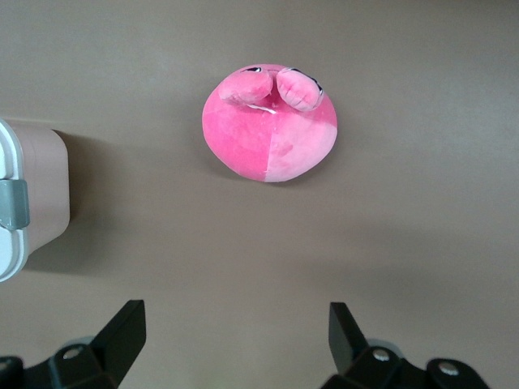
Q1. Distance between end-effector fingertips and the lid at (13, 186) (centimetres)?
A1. About 38.8 centimetres

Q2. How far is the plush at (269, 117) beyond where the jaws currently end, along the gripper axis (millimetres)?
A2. About 229 millimetres

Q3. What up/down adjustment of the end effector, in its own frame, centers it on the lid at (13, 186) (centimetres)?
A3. 4.4 centimetres up

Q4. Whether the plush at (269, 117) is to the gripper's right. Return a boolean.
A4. True

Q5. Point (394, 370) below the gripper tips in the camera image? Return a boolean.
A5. True

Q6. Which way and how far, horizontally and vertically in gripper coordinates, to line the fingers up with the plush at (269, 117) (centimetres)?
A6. 2.3 centimetres to the right / 12.8 centimetres up

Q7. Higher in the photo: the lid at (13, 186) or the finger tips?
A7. The lid at (13, 186)

